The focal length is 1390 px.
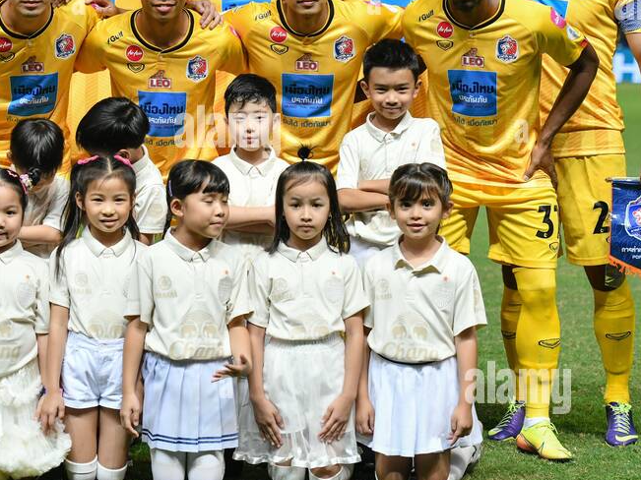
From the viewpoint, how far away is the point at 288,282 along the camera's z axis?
5.22 m

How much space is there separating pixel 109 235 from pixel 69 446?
807 mm

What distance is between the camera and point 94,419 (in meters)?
5.26

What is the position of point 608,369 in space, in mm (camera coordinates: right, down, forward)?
(1262, 565, 6220)

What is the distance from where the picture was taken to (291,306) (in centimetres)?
522

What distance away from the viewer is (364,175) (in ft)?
18.6

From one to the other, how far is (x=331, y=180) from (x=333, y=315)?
51 centimetres

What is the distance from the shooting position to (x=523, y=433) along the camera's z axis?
5873 millimetres

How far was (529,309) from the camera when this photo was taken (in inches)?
235

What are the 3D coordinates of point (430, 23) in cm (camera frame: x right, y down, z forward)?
(47, -92, 588)

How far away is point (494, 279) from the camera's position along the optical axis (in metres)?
10.0

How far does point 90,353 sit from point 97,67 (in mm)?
1438

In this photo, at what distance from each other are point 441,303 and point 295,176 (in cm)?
72

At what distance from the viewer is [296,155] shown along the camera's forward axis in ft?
19.4

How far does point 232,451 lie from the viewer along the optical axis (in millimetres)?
5516

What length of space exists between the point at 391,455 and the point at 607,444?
125cm

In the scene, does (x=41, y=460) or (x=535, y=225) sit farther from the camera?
(x=535, y=225)

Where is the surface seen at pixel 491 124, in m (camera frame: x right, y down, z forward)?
(0.73, -0.49, 5.94)

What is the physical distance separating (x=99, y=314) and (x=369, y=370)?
1046 mm
